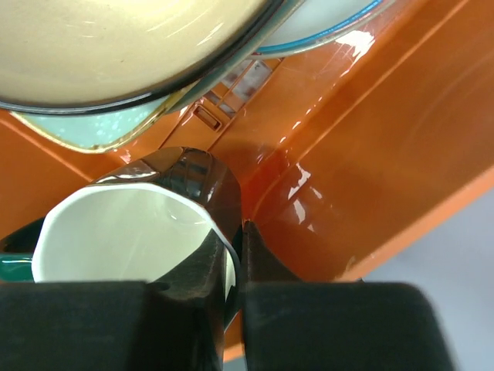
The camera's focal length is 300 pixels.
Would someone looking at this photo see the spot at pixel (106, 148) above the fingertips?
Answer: Yes.
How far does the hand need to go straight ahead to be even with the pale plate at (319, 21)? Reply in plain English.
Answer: Approximately 0.070 m.
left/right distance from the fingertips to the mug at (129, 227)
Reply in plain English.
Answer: 0.055 m left to line up with the mug at (129, 227).
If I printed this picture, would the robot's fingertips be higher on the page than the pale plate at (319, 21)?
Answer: No.
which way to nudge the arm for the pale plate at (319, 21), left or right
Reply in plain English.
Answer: Right!
